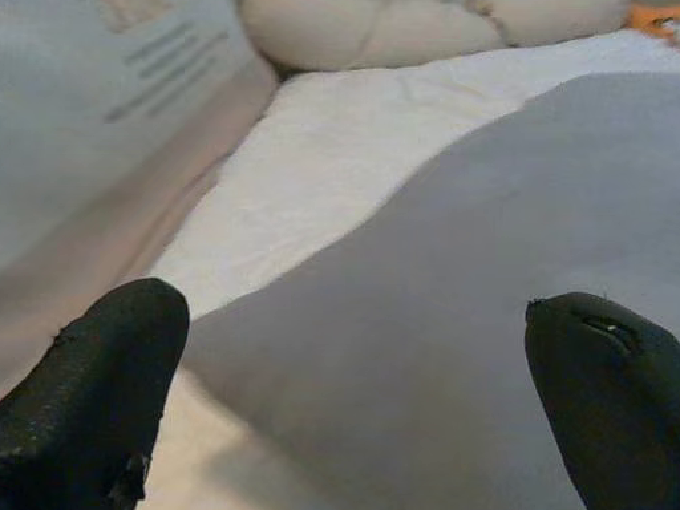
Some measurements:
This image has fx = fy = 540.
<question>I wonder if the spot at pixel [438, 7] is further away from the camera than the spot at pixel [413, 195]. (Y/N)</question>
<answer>Y.</answer>
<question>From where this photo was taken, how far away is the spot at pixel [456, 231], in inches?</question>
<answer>9.0 inches.</answer>
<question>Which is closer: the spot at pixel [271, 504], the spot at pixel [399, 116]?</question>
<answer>The spot at pixel [271, 504].</answer>
